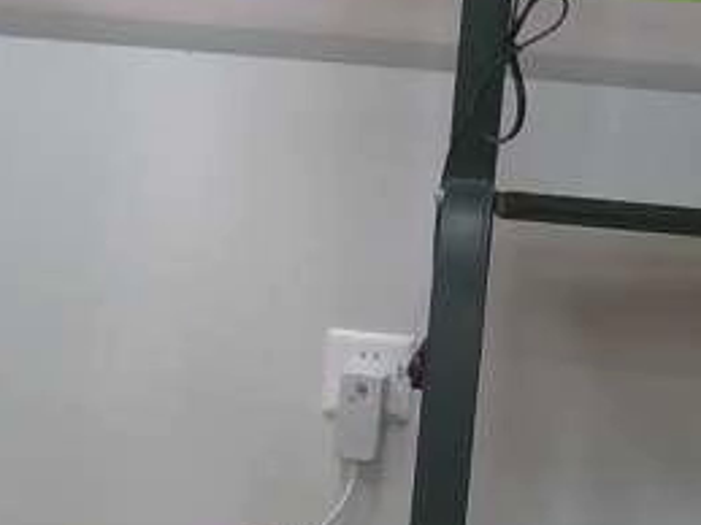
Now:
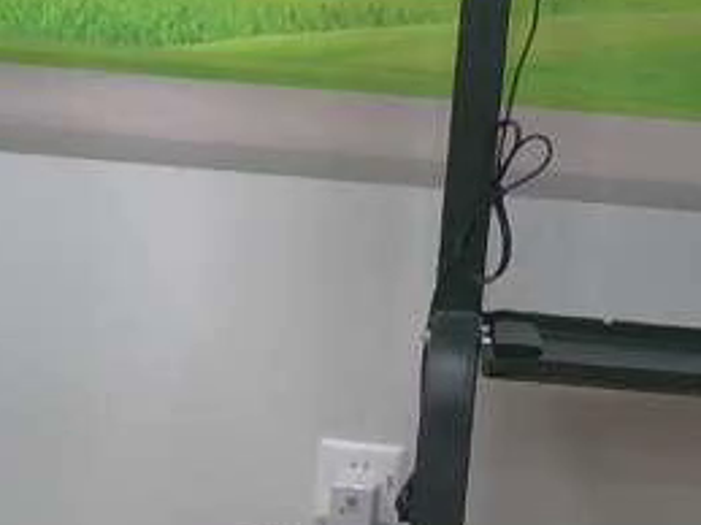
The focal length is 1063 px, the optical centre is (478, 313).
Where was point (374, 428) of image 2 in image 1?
[384, 316]
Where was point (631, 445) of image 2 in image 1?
[646, 335]
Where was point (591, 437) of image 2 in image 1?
[604, 327]
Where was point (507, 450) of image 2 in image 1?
[519, 341]
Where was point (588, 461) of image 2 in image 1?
[602, 352]
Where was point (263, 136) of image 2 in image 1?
[273, 19]
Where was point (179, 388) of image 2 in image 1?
[187, 278]
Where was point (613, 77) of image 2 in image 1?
out of view
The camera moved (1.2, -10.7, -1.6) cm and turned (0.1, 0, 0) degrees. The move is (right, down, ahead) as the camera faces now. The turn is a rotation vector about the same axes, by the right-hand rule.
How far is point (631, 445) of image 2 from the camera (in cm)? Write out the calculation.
Same point in image 1: (646, 335)
Lens distortion: small
With the camera's turn undone = (646, 335) rotated by (-0.1, 0, 0) degrees = (646, 337)
Disparity in y = 337 - 445 = -108 px
Pixels from centre = 337 - 313 = 24 px
Depth = (focal length * move down - pixels from centre * move ahead) / disparity = (1063 * (-10.7) - 24 * (-1.6)) / (-108) = (-11374.1 - (-38.4)) / (-108) = -11335.7 / (-108) = 105.0 cm
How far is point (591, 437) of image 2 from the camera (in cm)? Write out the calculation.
Same point in image 1: (604, 327)
Lens distortion: small
With the camera's turn undone = (604, 327) rotated by (-0.1, 0, 0) degrees = (604, 329)
Disparity in y = 329 - 437 = -108 px
Pixels from centre = 329 - 313 = 16 px
Depth = (focal length * move down - pixels from centre * move ahead) / disparity = (1063 * (-10.7) - 16 * (-1.6)) / (-108) = (-11374.1 - (-25.6)) / (-108) = -11348.5 / (-108) = 105.1 cm
